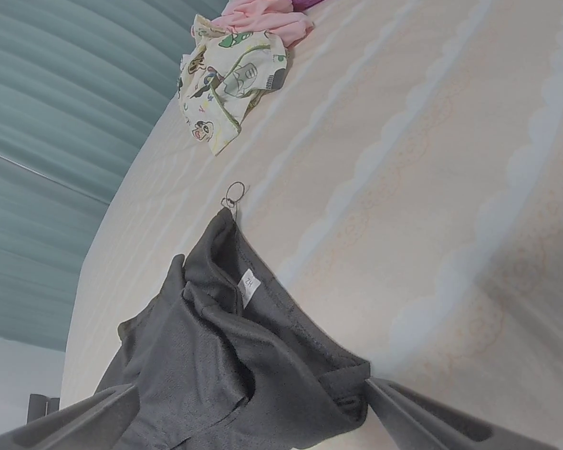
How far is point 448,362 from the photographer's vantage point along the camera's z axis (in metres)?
0.076

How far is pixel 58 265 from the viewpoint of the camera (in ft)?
4.463

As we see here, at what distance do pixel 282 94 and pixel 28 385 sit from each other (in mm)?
2628

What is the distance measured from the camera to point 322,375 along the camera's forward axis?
0.305ft

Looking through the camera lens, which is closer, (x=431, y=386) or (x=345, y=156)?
(x=431, y=386)

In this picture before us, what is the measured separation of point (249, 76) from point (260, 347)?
29.9 cm

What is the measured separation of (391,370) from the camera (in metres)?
0.088

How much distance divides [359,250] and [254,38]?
11.60 inches

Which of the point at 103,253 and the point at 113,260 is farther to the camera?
the point at 103,253

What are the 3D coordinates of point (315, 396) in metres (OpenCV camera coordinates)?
(0.016, 0.070, 0.088)

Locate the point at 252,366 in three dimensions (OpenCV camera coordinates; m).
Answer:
(-0.013, 0.072, 0.113)

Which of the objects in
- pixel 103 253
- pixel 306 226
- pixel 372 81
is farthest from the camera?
pixel 103 253

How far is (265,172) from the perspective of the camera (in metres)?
0.217

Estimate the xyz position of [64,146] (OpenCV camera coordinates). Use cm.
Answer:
(-126.9, -53.0, 113.2)

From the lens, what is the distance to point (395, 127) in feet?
0.478

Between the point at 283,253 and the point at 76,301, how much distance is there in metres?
1.176

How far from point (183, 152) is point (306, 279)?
1.260 ft

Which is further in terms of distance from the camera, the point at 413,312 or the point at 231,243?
the point at 231,243

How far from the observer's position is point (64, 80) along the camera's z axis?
38.85 inches

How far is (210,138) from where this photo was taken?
318mm

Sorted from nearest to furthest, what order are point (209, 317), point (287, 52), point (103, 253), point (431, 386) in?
point (431, 386) → point (209, 317) → point (287, 52) → point (103, 253)

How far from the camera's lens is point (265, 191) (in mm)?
204

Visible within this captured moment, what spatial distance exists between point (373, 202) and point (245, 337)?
0.326 ft
